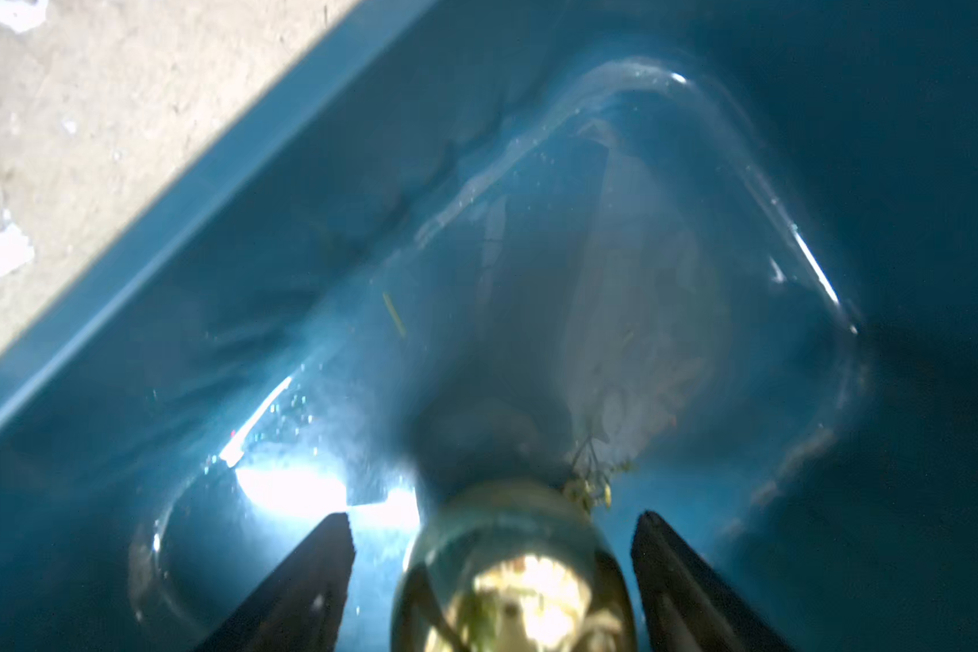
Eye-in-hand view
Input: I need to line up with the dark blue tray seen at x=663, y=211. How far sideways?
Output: Roughly 51 mm right.
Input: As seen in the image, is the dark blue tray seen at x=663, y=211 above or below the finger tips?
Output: The dark blue tray seen at x=663, y=211 appears above the finger tips in the image.
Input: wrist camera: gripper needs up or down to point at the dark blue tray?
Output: Direction: up.
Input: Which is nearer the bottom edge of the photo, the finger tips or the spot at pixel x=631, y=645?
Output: The spot at pixel x=631, y=645 is nearer the bottom of the photo than the finger tips.
